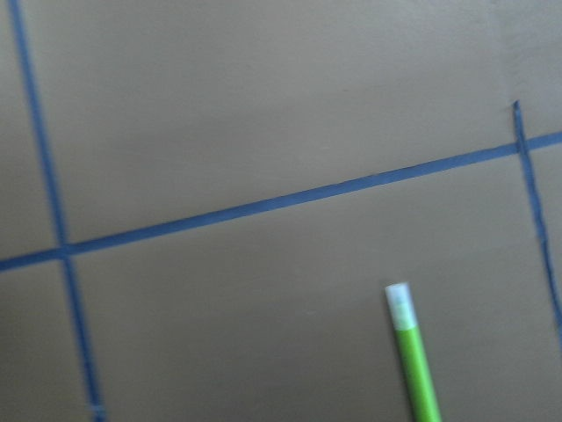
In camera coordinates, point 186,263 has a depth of 34.5 cm.
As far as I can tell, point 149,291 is 34.3 cm from the camera.
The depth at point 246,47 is 35.2 cm.
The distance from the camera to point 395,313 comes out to 34.6 cm.
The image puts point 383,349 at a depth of 35.1 cm.
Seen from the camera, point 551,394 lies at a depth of 35.5 cm.
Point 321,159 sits 35.2 cm from the camera.
